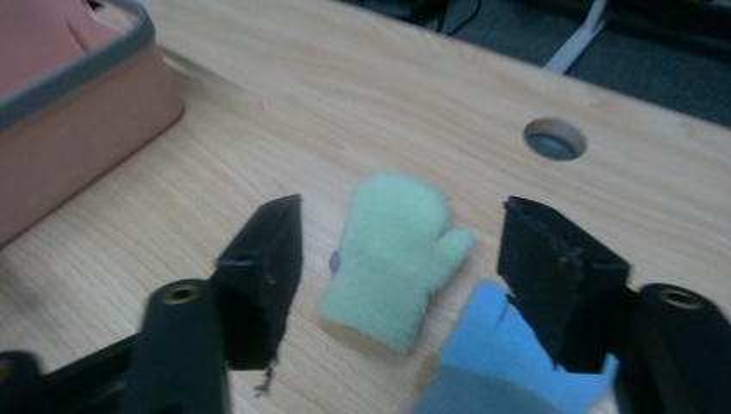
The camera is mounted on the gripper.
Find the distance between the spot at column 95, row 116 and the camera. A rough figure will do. Approximately 28 centimeters.
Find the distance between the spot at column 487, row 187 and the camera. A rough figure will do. Approximately 28 centimeters.
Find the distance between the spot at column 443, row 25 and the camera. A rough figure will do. Approximately 154 centimeters.
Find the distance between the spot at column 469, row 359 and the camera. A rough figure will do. Approximately 20 centimeters.
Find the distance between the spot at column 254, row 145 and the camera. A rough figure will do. Approximately 32 centimeters.
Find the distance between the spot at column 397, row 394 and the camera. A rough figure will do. Approximately 20 centimeters.
